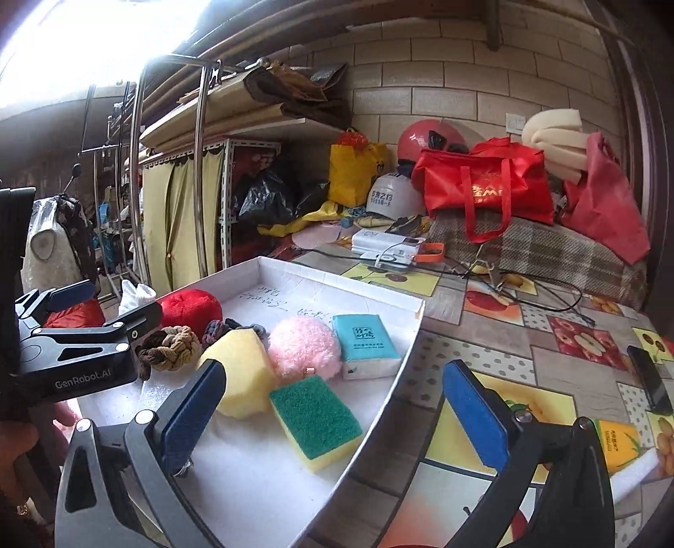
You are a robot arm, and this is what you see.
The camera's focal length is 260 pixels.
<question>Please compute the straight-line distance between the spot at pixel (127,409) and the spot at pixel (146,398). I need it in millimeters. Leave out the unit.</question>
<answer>35</answer>
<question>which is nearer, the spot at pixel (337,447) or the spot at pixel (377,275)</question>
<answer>spot at pixel (337,447)</answer>
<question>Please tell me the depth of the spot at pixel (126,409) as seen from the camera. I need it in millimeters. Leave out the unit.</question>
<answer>147</answer>
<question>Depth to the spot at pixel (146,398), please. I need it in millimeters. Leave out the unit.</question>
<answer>147</answer>
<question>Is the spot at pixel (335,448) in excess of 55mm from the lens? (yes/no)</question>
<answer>Yes</answer>
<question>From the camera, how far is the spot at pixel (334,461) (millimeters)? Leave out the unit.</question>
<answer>140</answer>
